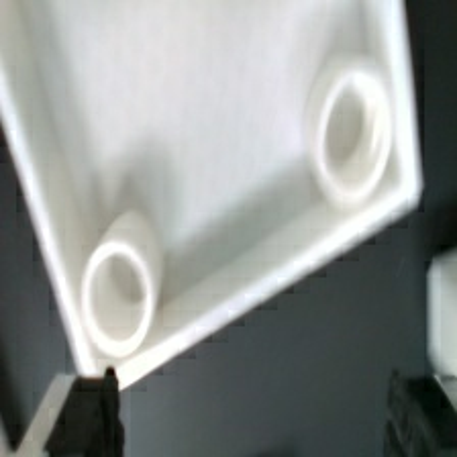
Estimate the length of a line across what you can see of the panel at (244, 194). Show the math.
Physical size ≈ 17.4 cm
Endpoints: (25, 194), (419, 194)
Apparent size = 419 - 25 = 394 px
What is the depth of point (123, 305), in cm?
17.4
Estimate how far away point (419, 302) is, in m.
0.19
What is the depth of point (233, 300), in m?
0.15
